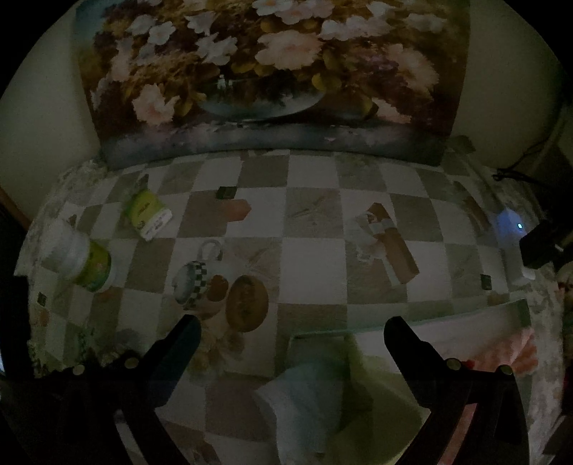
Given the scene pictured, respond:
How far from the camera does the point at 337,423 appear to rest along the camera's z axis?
0.124 meters

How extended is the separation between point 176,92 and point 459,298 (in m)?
0.422

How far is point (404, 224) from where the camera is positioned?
0.217m

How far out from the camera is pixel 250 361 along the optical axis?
167mm

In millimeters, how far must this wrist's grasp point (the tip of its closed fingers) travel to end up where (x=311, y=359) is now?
62

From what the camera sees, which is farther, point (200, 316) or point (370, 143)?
point (370, 143)

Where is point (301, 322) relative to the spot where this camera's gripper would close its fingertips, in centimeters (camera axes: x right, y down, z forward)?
(0.9, 2.3, 5.0)

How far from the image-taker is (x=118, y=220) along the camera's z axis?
240 millimetres

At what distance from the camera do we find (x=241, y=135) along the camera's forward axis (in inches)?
10.44

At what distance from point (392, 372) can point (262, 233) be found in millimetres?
177

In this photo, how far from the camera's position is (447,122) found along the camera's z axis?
0.685ft

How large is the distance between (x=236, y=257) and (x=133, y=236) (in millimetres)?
148

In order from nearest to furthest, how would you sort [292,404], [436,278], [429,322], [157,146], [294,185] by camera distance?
[292,404]
[429,322]
[436,278]
[294,185]
[157,146]

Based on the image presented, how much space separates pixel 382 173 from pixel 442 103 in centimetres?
14.4

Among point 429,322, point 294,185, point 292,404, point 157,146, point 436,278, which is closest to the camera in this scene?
point 292,404

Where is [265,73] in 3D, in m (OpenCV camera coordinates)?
(-0.029, -0.212, 0.197)

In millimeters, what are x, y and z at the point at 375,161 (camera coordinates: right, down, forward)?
(115, -121, 264)

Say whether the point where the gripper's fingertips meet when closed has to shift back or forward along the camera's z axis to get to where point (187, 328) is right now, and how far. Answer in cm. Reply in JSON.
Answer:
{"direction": "back", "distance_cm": 3.9}

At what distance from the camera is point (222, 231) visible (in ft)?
0.725

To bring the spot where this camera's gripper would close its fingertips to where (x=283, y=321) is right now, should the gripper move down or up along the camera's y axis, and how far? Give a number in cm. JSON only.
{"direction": "down", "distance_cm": 2.3}

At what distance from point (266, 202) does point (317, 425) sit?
0.215 m

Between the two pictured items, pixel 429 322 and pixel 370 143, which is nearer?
pixel 429 322

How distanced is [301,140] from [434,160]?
8.04 inches

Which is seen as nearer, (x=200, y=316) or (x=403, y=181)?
(x=200, y=316)

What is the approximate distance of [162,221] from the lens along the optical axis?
223 millimetres

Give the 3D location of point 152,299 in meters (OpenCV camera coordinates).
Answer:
(-0.143, 0.049, 0.192)

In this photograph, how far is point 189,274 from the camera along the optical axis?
20.2 cm
